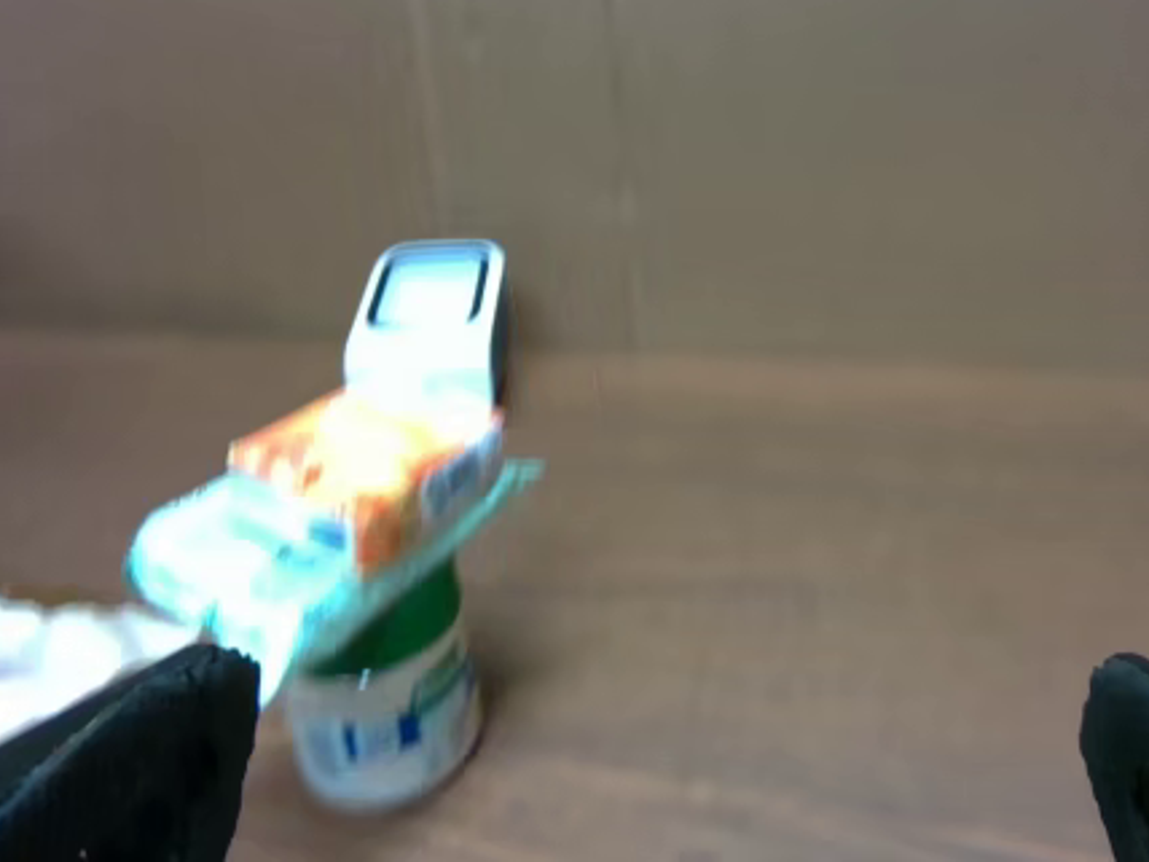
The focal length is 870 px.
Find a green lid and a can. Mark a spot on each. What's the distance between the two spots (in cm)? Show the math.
Green lid: at (406, 629), depth ≈ 27.9 cm
Can: at (385, 702), depth ≈ 28.2 cm
Gap in the image plane ≈ 2.6 cm
Depth gap = 28.2 − 27.9 = 0.3 cm
Total distance = √(gap in the image plane² + depth gap²) = √(2.6² + 0.3²) = 2.6 cm
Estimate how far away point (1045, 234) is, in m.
0.562
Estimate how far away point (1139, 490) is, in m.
0.457
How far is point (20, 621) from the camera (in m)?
0.345
